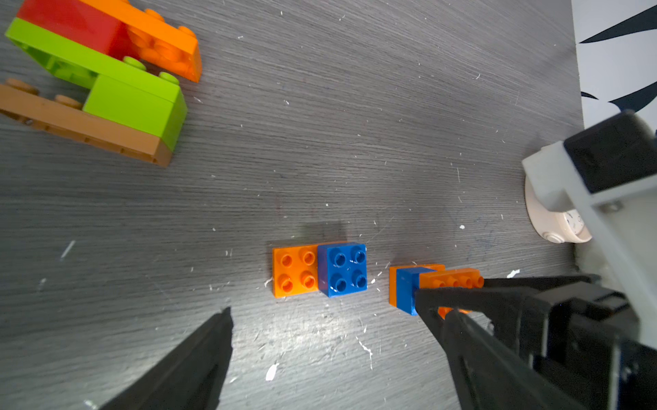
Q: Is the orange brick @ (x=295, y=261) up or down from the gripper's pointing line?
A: down
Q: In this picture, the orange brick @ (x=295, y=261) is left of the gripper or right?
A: left
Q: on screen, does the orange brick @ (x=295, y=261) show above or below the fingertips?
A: above
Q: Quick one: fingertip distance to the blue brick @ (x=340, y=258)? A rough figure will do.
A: 66mm
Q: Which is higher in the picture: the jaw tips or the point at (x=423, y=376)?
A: the jaw tips
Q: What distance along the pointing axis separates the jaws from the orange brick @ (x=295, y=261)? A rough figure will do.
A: 66mm
